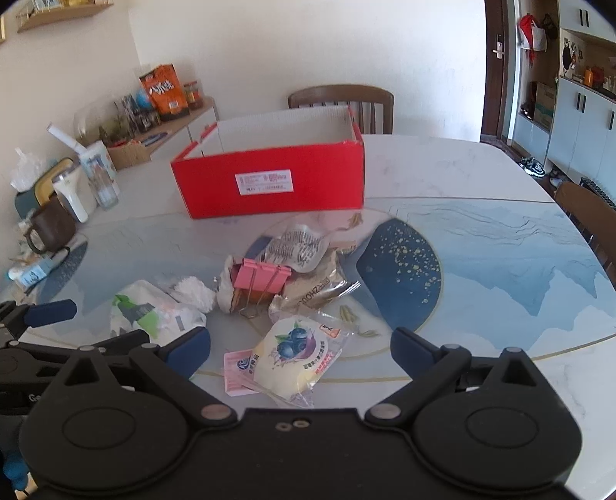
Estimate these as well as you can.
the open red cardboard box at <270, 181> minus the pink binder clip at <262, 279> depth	0.113 m.
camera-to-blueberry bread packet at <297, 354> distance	0.217 m.
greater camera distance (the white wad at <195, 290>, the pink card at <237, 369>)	The white wad.
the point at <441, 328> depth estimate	0.260 m.
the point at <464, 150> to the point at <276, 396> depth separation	0.316 m.
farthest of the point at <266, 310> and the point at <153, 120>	The point at <153, 120>.
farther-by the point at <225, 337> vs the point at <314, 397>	0.055 m.
